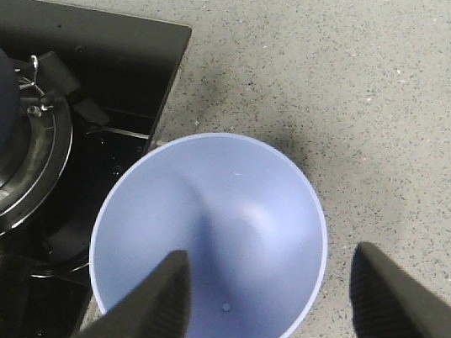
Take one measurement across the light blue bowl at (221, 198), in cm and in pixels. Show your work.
Physical span ≈ 14.7 cm
Opposite edges: (120, 178), (303, 317)
Span in the image = √((303 − 120)² + (317 − 178)²) = 230 px
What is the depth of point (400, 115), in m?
0.364
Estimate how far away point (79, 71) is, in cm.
39.4
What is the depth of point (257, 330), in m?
0.264
